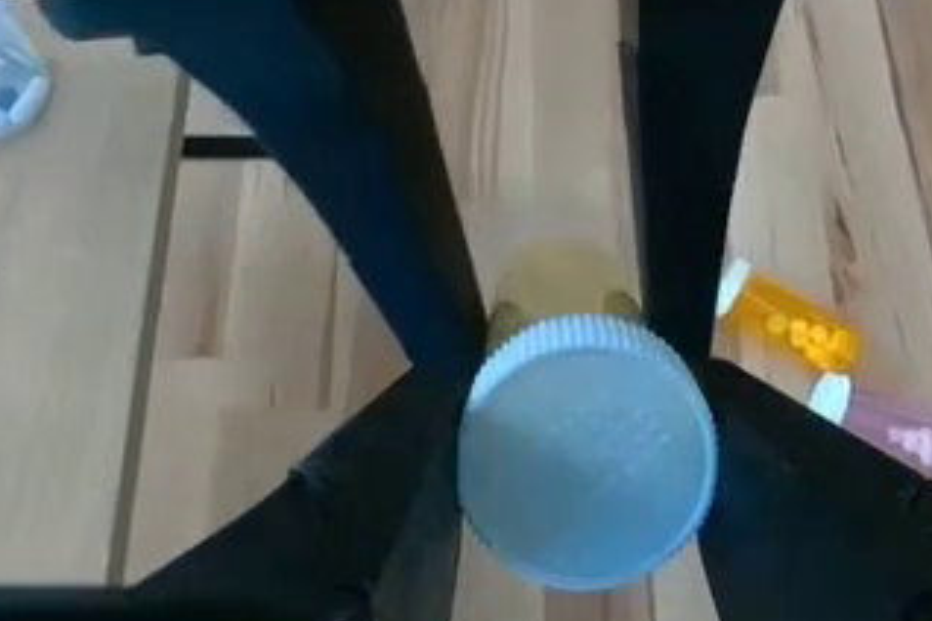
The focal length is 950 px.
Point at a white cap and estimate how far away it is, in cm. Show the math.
Location: (587, 432)
Edge pixels: (589, 317), (589, 590)
Size in pixels = 590 - 317 = 273 px
Real size: about 2.7 cm
Depth = focal length * real size / size in pixels = 950 * 2.7 / 273 = 9.4 cm
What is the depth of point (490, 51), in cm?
46.8
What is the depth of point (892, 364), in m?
0.410
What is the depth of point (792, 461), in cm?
7.7
